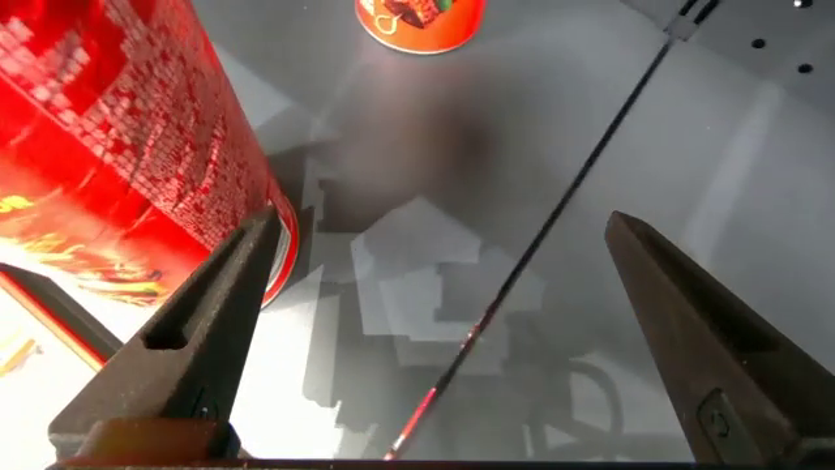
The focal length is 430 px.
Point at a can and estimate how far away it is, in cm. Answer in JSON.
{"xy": [422, 26], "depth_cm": 20.8}
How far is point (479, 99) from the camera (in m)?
0.223
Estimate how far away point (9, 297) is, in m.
0.165
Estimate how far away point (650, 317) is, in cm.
10.1
